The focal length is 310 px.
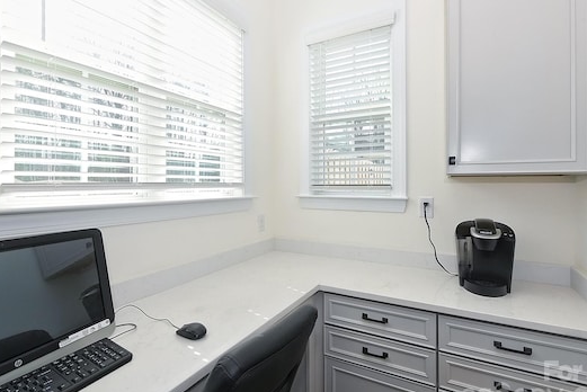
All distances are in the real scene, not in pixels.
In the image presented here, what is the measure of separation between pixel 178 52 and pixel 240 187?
885 mm

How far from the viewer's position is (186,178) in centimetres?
171

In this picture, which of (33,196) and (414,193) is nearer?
(33,196)

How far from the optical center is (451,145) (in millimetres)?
1494

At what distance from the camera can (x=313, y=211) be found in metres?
2.27

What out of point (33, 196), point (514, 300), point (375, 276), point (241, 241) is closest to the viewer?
point (33, 196)

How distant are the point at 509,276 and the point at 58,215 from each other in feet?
6.30

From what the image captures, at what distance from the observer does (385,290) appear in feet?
5.02

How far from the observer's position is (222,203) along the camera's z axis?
1.91m

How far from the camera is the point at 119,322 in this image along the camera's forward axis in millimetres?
1220

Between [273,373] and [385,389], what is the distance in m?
0.98

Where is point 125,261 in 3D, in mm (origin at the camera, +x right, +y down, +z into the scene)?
(-745, 292, 1398)

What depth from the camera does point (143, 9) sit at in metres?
1.46

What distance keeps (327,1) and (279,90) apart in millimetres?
703

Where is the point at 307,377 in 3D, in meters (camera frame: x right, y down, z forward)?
(0.07, 0.94, 1.63)

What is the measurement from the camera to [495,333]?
1.24m

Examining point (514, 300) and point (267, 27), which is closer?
point (514, 300)

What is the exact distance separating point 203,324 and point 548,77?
1.76 meters

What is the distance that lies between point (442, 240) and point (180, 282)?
1500mm

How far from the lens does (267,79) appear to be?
2319 millimetres

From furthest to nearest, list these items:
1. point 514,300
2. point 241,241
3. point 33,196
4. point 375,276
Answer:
point 241,241 → point 375,276 → point 514,300 → point 33,196

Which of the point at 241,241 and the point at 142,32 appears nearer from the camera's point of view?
the point at 142,32

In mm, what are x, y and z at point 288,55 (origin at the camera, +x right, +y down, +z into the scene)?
(-31, -1076, 2327)
